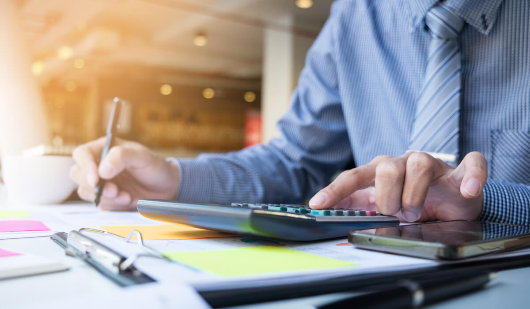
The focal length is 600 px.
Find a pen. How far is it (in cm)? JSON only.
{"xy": [108, 142], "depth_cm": 68.2}
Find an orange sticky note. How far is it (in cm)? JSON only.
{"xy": [166, 232], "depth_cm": 42.2}
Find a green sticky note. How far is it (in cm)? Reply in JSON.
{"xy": [255, 260], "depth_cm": 32.7}
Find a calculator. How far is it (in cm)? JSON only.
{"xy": [266, 218], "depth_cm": 35.1}
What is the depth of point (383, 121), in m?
0.785
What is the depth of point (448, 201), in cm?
50.8
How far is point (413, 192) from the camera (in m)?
0.453
